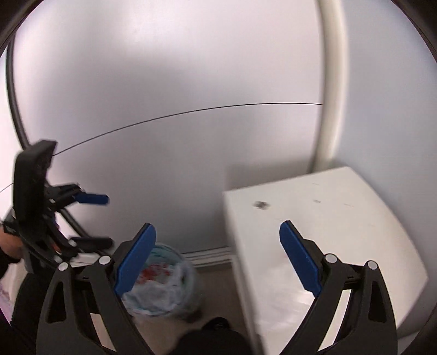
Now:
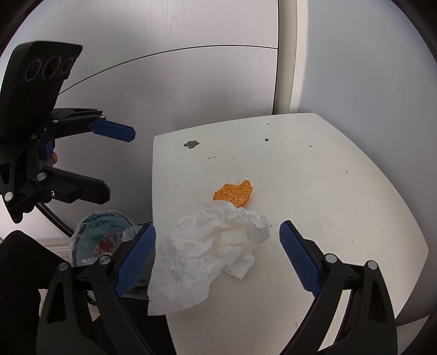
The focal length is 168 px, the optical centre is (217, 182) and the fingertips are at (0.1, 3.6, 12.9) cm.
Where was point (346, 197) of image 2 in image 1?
[371, 246]
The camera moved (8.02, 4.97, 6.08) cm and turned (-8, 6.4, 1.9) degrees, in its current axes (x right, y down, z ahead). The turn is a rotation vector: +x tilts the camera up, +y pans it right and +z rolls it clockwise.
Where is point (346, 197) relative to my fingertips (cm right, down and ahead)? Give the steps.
In image 1: (371, 246)
Lens distortion: too large to triangulate
Estimated depth ~ 17.5 cm
Right of the camera ~ 17.3 cm
Down from the camera ~ 2.1 cm
From the fingertips = (right, down, depth) - fingertips = (17.3, 2.1, 17.5) - (0.1, 3.6, 12.9) = (17.2, -1.5, 4.6) cm
Is that point where the fingertips would close? no
